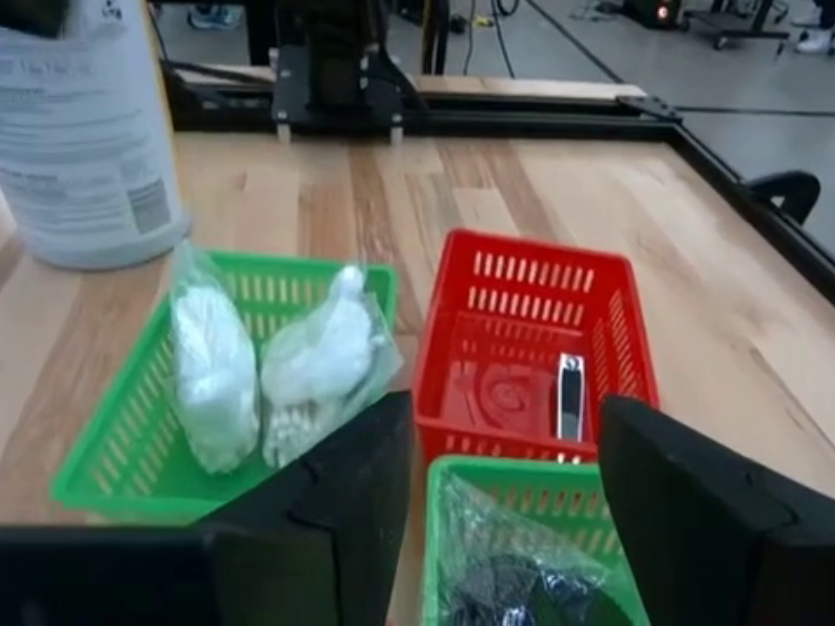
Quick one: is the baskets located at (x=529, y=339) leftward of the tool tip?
nope
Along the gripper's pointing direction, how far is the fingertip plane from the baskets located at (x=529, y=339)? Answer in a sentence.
The forward offset of the baskets located at (x=529, y=339) from the gripper's fingertips along the gripper's axis is 24.1 centimeters.
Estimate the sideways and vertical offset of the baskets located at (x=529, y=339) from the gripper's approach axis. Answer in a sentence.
The in-plane displacement from the gripper axis to the baskets located at (x=529, y=339) amounts to 3.9 centimeters to the right and 8.8 centimeters down.
